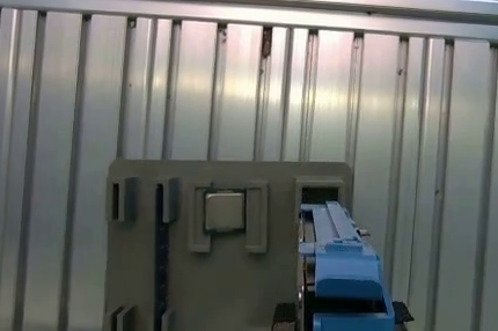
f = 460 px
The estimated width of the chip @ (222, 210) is 3 cm.
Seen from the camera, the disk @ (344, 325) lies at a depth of 12 cm.
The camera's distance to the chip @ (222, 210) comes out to 38 cm.
